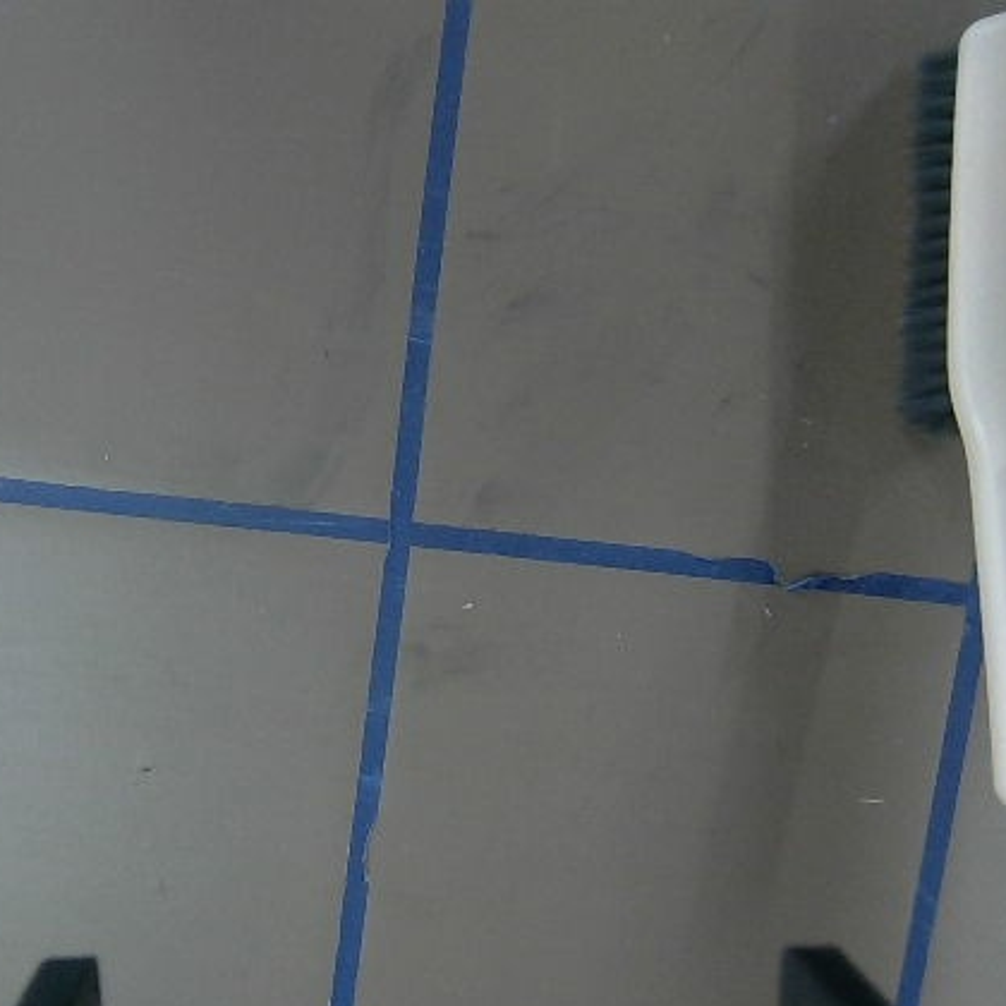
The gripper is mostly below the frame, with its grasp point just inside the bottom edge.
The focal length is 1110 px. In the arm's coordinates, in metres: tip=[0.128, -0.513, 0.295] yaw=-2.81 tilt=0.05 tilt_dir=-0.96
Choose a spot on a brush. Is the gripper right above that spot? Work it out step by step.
Brush: at (995, 101)
Spot straight below the gripper: (393, 681)
Error right in the picture: about 0.210 m
Error up in the picture: about 0.208 m
Picture right, in the arm's axes = (cos(yaw), sin(yaw)) = (cos(-2.81), sin(-2.81)) = (-0.946, -0.326)
Picture up, in the arm's axes = (-sin(yaw), cos(yaw)) = (0.326, -0.946)
Move = error right * picture right + error up * picture up = 0.210 * (-0.946, -0.326) + 0.208 * (0.326, -0.946) = (-0.131, -0.265) m
Target = tip + move = (0.128, -0.513) + (-0.131, -0.265) = (-0.003, -0.778) m
Length of the move = sqrt((-0.131)^2 + (-0.265)^2) = 0.296 m
Lined up (within 0.02 m)? 0.296 >= 0.02, so no
